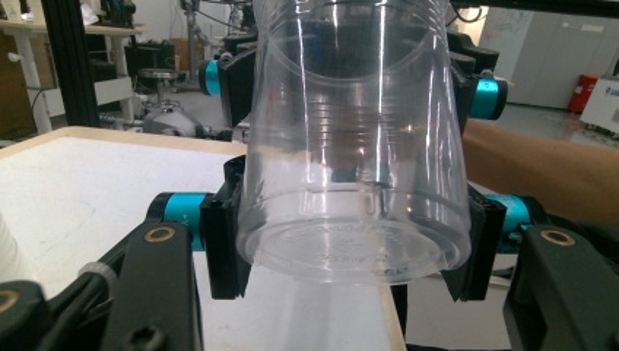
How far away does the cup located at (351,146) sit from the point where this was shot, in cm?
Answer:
Approx. 7.6 cm.
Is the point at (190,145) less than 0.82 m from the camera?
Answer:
Yes.
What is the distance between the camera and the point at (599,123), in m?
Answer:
Approx. 3.761 m.
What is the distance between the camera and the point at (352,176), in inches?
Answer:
Approx. 2.9 in.
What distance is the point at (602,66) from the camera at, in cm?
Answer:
Approx. 421.5 cm.
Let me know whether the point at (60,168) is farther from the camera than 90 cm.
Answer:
No.
